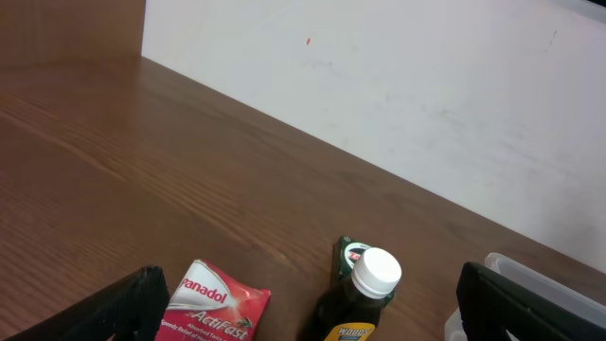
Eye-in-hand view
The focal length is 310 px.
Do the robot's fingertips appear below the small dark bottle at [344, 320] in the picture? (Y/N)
N.
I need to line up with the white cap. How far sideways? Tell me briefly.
4.8 cm right, more or less.
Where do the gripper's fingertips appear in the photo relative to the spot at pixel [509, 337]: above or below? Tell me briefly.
The gripper's fingertips appear above the spot at pixel [509, 337] in the photo.
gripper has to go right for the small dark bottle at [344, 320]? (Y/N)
Y
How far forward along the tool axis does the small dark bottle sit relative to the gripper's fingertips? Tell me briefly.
7.8 cm forward.
